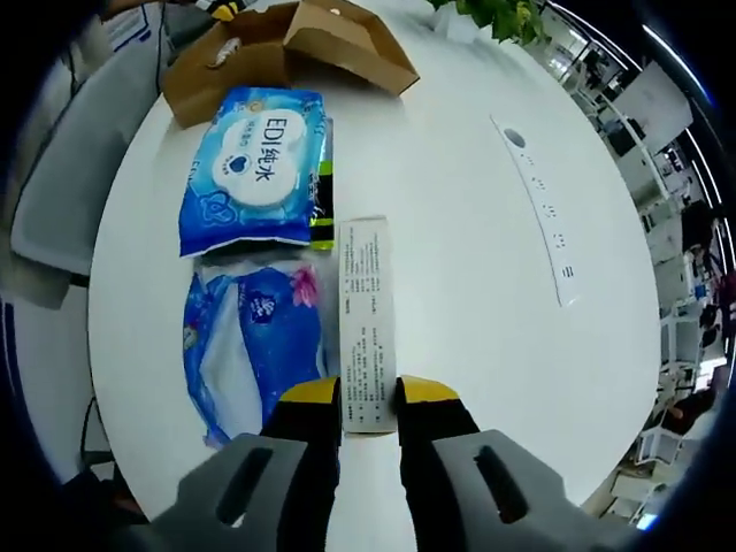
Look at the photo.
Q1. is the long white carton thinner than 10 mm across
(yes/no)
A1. no

